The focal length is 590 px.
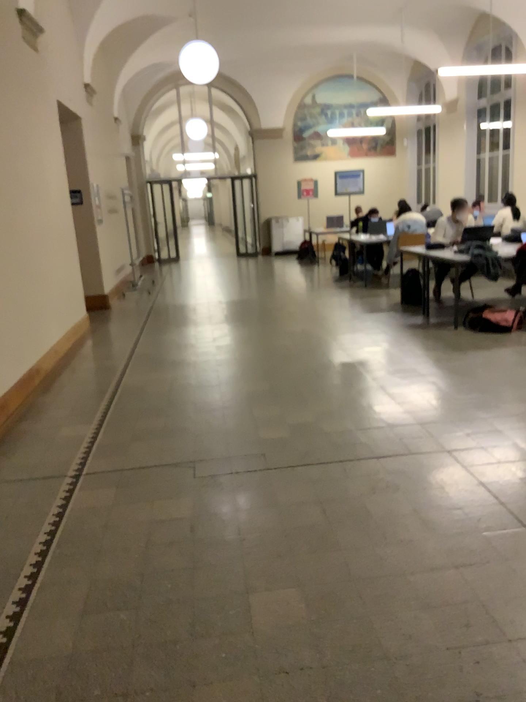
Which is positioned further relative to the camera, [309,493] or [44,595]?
[309,493]

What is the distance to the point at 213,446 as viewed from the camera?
3.43 m

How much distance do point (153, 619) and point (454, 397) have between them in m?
2.54

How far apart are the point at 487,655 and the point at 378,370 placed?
289cm

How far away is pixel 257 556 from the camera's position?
2.36 m

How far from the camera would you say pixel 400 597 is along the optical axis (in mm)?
2053

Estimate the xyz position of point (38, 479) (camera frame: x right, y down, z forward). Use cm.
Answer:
(-121, 74, 318)

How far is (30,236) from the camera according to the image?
4879mm

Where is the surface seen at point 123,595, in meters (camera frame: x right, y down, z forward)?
(-0.51, 0.94, 2.18)

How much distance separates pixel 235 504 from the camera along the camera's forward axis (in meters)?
2.77

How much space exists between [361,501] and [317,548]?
1.36 feet

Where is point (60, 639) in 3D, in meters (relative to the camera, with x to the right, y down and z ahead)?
(-0.68, 1.00, 1.99)

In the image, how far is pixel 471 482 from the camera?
2787 millimetres

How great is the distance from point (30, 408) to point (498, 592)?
3455 mm

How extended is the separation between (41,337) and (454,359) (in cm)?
339

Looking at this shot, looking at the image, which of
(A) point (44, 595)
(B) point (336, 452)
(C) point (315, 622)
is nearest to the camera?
(C) point (315, 622)

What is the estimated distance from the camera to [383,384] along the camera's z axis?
4258mm

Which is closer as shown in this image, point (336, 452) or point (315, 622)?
point (315, 622)

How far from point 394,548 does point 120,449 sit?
179 cm

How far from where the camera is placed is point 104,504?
113 inches

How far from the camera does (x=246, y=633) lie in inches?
76.7

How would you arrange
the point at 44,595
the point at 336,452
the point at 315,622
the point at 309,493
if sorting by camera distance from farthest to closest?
the point at 336,452 → the point at 309,493 → the point at 44,595 → the point at 315,622

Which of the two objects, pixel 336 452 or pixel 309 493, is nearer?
pixel 309 493
